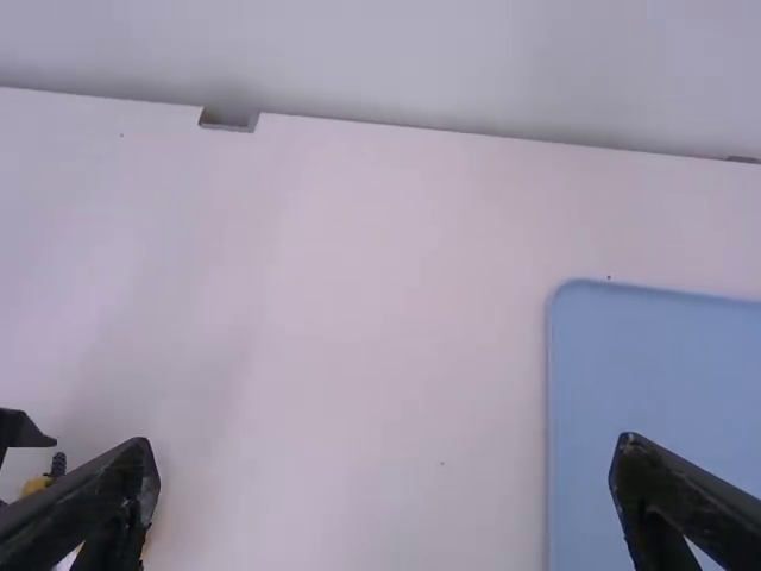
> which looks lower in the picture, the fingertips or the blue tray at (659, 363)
The fingertips.
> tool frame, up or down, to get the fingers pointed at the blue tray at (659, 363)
Down.
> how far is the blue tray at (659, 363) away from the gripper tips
15.4 in.
